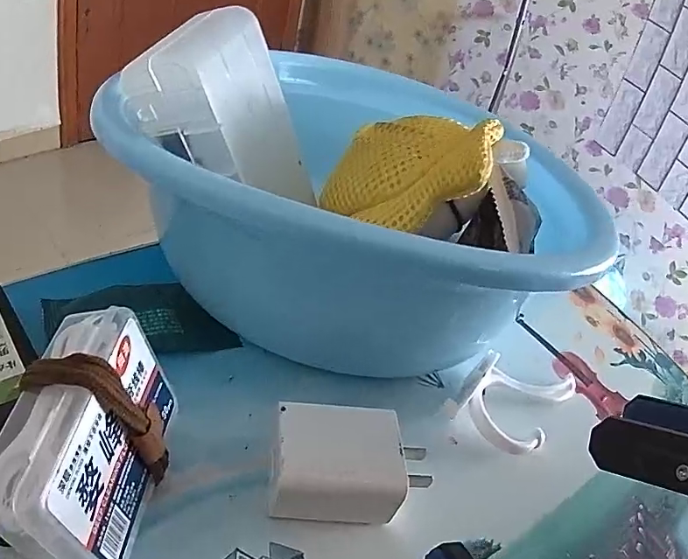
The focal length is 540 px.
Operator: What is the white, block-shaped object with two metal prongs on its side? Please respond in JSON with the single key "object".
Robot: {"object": "power adapter"}
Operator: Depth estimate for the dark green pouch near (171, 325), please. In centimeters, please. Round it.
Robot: 22
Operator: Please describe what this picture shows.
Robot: The picture shows a cluttered tabletop with a light blue basin holding a translucent container and a yellow mesh item, surrounded by a labelled plastic box, a white plug-in adapter, a white hook-like piece and a dark green pouch, with floral wallpaper behind.
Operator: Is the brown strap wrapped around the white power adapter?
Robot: No, the brown strap is wrapped around the clear plastic box with the printed label.
